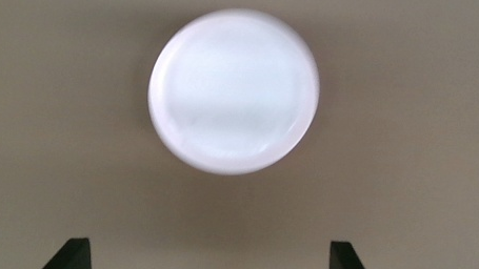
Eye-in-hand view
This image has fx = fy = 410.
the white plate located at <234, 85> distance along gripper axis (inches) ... 12.0
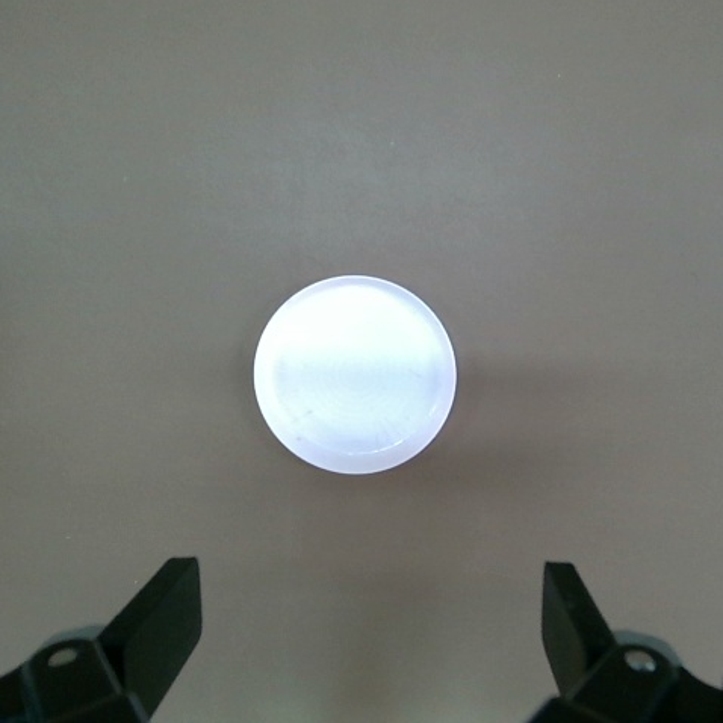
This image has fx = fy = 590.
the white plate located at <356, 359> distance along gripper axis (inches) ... 15.5
